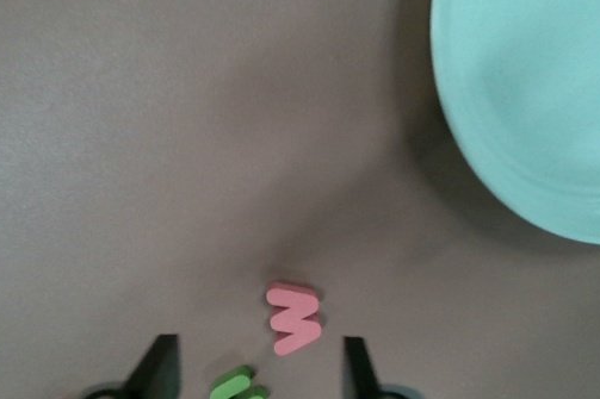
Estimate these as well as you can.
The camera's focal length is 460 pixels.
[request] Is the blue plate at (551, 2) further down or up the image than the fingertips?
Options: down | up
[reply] up
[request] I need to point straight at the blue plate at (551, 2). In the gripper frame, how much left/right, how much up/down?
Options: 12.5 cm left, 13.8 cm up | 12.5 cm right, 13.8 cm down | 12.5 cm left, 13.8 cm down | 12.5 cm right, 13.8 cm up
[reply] 12.5 cm right, 13.8 cm up
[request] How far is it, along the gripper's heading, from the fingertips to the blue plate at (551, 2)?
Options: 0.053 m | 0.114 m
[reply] 0.053 m
